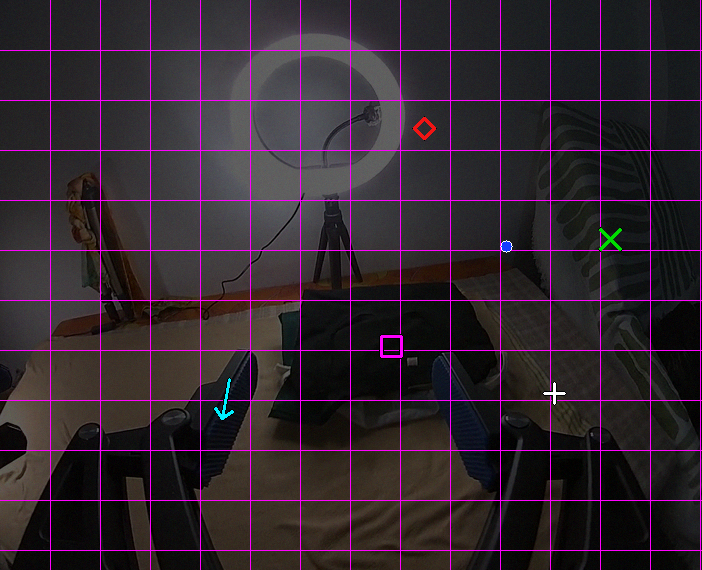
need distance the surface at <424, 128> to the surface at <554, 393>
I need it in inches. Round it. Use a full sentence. The straight-line distance between the surface at <424, 128> and the surface at <554, 393> is 20in.
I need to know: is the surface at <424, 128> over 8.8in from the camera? yes
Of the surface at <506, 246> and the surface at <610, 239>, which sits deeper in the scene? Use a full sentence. Comparing the surface at <610, 239> and the surface at <506, 246>, the more distant object is the surface at <506, 246>.
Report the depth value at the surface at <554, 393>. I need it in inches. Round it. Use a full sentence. Along the camera's viewing axis, the surface at <554, 393> is 14in out.
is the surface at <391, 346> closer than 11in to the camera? no
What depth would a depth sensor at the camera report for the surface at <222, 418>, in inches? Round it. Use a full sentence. The camera sees the surface at <222, 418> at a depth of 3in.
